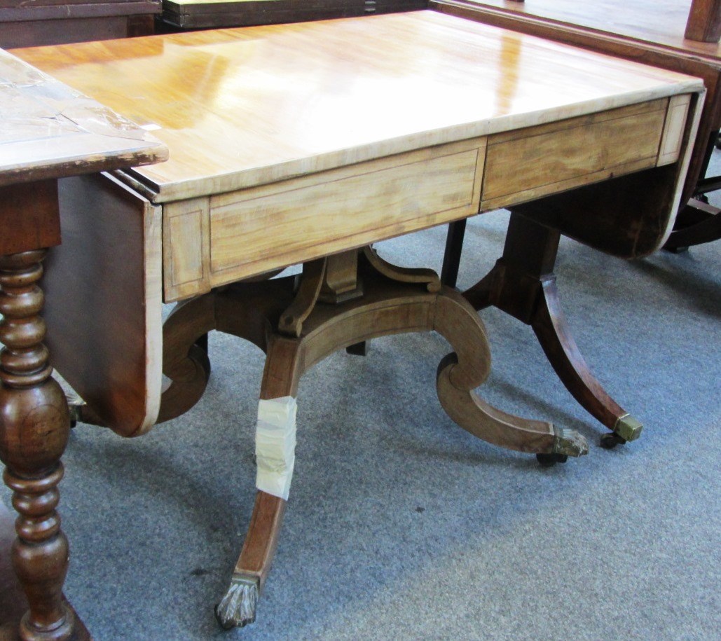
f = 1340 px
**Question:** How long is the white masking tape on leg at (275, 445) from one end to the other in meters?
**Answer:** 0.15m.

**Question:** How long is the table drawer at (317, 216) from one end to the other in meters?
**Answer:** 0.44m.

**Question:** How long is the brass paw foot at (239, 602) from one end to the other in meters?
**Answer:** 0.09m.

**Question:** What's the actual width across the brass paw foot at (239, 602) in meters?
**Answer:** 0.05m.

